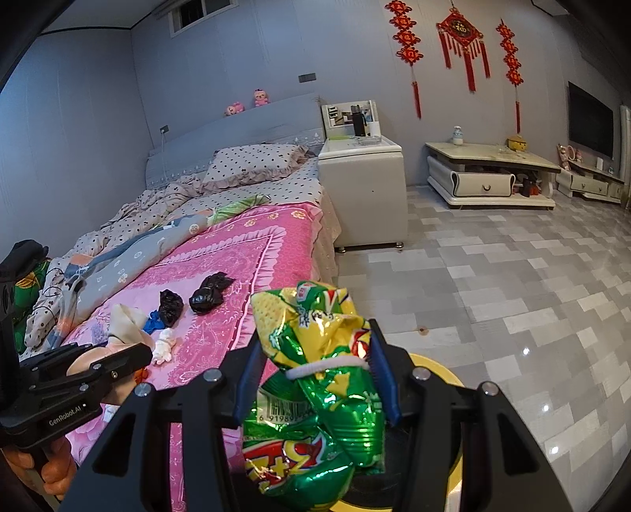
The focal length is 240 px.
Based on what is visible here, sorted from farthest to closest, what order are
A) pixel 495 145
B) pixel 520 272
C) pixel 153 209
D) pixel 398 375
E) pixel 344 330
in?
pixel 495 145, pixel 153 209, pixel 520 272, pixel 344 330, pixel 398 375

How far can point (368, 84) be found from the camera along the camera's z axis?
1736 millimetres

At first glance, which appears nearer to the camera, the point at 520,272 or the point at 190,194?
the point at 520,272

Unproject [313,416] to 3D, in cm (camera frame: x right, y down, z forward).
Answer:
(-0.1, 6.1, 8.7)

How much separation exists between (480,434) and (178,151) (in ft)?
9.111

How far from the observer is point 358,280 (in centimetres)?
126.1

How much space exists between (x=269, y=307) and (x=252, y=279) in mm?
439

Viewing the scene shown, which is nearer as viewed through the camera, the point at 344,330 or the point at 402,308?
the point at 344,330

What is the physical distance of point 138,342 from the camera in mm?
149

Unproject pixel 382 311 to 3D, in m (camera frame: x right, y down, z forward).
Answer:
(0.304, 0.194, 1.054)

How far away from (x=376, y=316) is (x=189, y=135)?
2.443 meters

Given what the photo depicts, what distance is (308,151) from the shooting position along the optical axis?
71.93 inches

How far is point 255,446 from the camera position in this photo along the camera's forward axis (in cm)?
8.0

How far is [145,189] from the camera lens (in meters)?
2.174

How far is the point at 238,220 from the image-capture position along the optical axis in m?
0.866

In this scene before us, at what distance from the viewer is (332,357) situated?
0.091 meters

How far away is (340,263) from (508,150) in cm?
206.8
